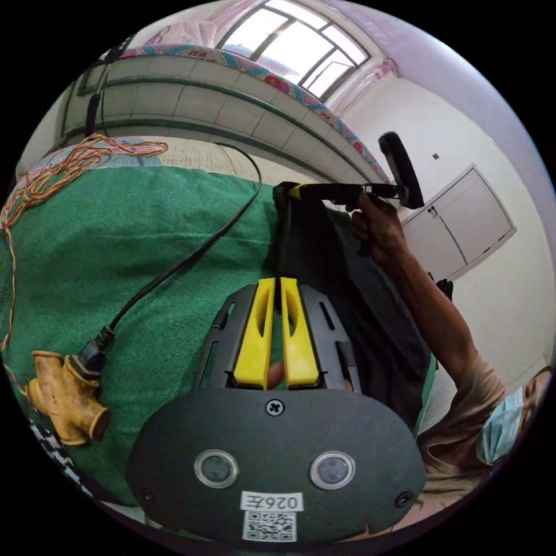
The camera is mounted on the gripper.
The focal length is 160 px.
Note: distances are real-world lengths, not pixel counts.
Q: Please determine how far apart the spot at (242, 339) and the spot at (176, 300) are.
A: ~12.2 cm.
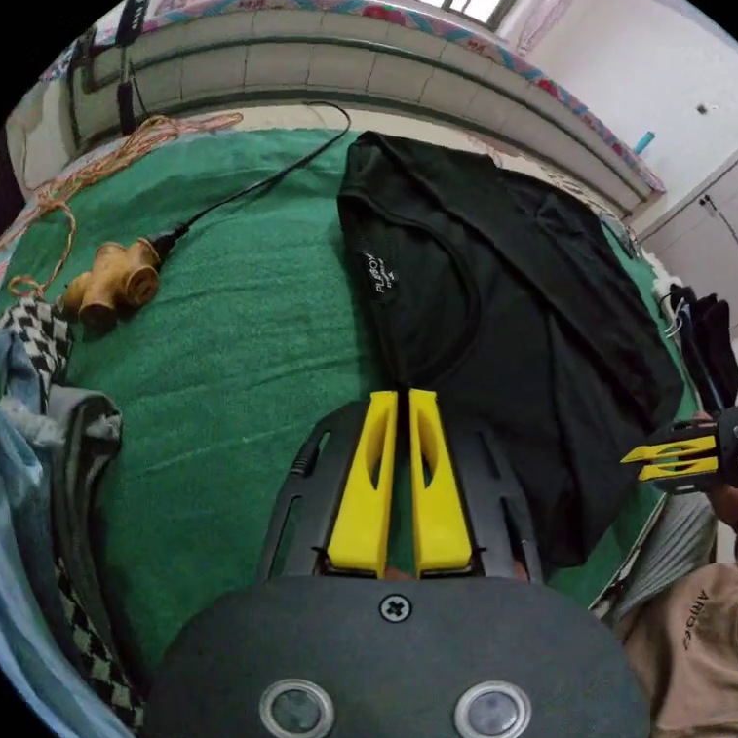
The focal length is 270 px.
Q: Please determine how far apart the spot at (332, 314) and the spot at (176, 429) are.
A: ~16.4 cm.
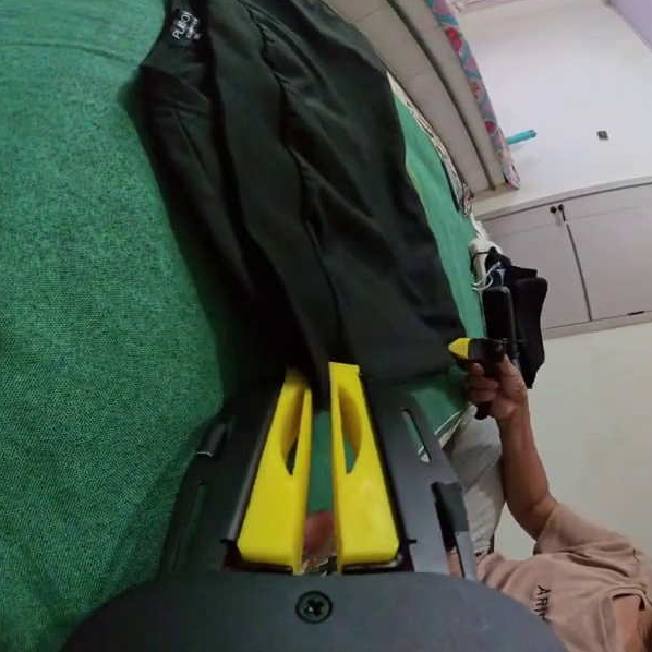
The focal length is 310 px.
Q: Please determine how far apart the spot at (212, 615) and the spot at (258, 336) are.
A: ~15.7 cm.
